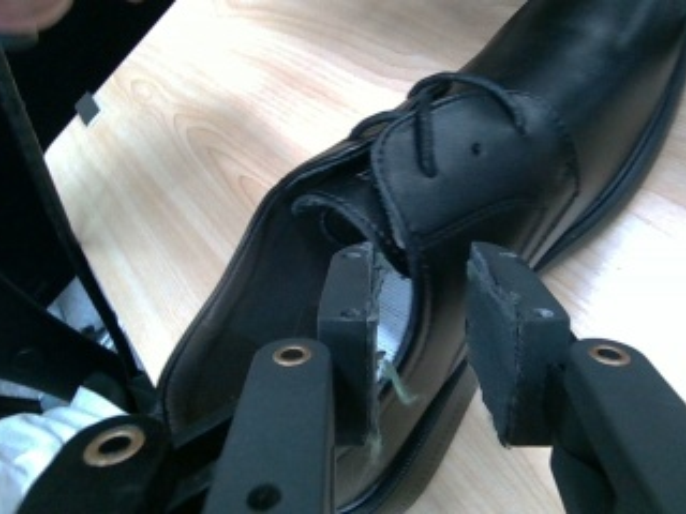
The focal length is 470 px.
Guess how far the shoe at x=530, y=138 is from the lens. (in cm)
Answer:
14.3 cm, roughly.
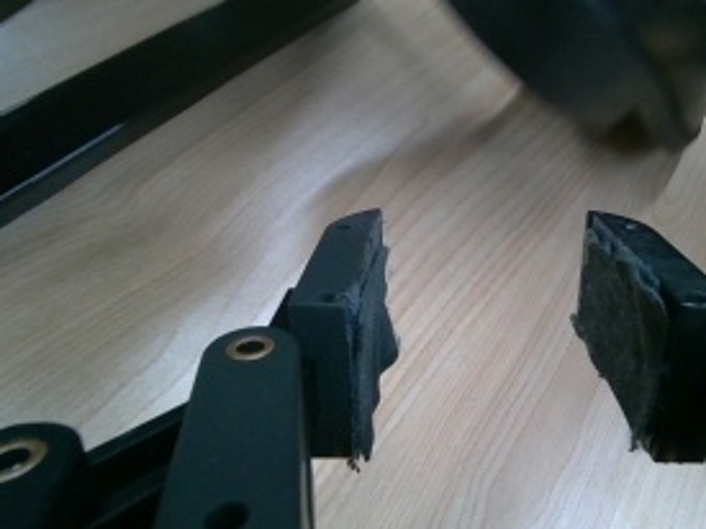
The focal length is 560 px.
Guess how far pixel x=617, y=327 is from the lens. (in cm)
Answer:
8.8 cm, roughly.
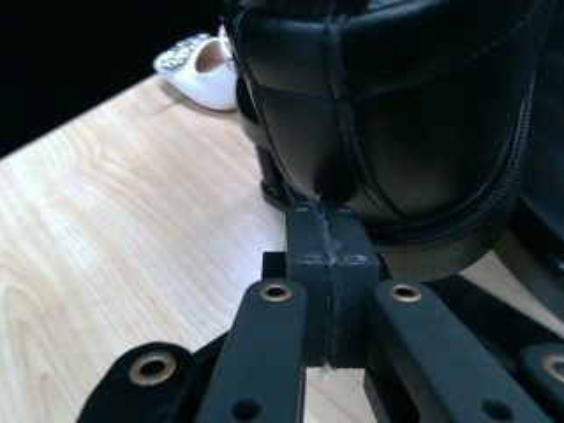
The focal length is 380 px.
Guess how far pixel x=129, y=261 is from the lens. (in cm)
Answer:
29.2 cm, roughly.
